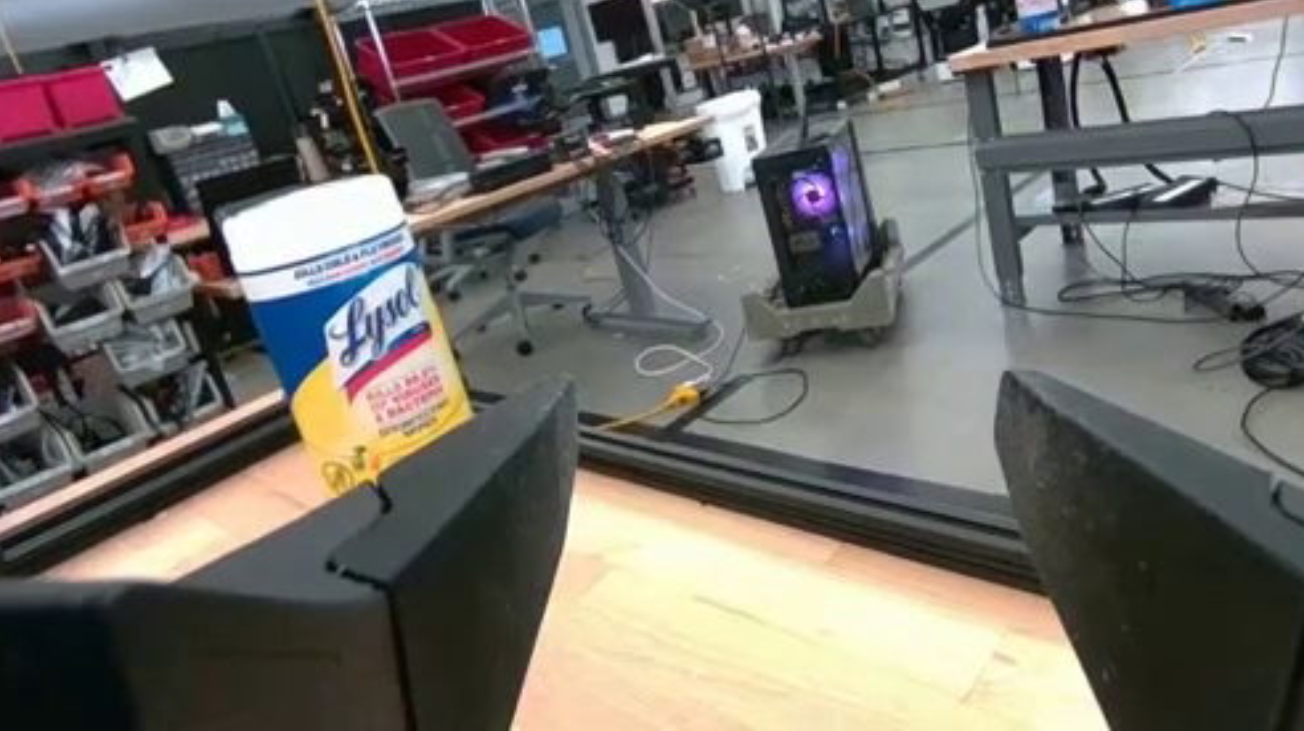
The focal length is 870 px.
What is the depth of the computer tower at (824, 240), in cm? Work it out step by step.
Real span: about 47.8 cm
Edges: (803, 146), (839, 301)
Apparent span = sqrt((839 - 803)^2 + (301 - 146)^2) = 159 px
Distance from the camera = focal length * real span / apparent span = 870 * 47.8 / 159 = 261.5 cm
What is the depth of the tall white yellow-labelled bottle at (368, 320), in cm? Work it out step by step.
Real span: about 9.9 cm
Edges: (271, 358), (429, 297)
Apparent span = sqrt((429 - 271)^2 + (358 - 297)^2) = 169 px
Distance from the camera = focal length * real span / apparent span = 870 * 9.9 / 169 = 51.0 cm
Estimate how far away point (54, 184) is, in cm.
188.6
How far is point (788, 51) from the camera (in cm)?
473.1
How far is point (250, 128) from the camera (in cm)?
436.1
